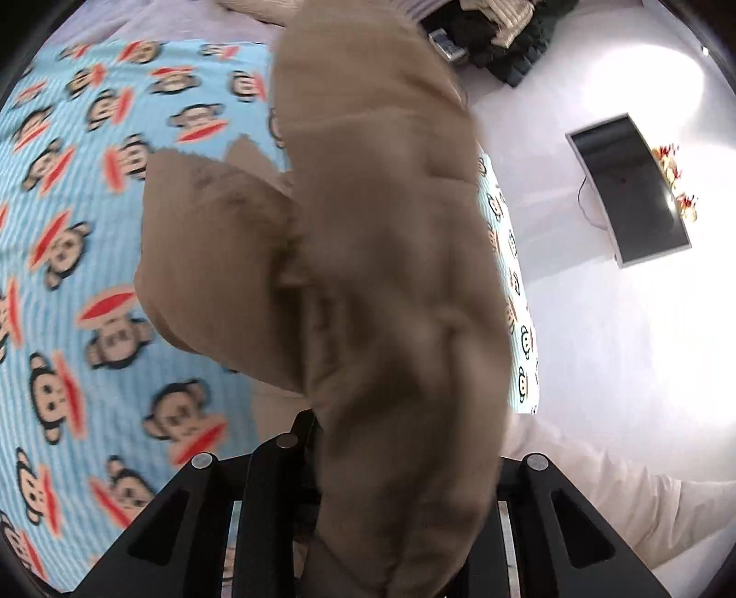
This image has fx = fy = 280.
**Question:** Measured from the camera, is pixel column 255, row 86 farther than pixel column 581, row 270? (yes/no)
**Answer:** no

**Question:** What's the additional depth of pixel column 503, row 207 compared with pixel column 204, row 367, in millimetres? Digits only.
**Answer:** 490

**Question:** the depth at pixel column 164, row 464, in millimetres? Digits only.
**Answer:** 176

